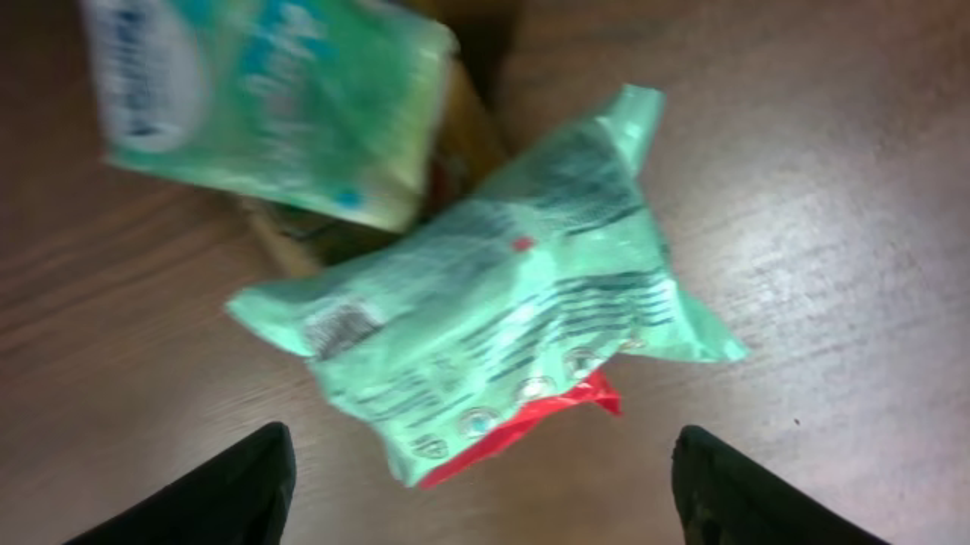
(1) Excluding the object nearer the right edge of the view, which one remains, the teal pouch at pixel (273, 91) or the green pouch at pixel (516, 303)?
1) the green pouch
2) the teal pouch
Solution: 2)
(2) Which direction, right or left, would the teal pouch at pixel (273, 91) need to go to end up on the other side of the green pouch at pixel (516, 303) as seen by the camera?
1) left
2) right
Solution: 2)
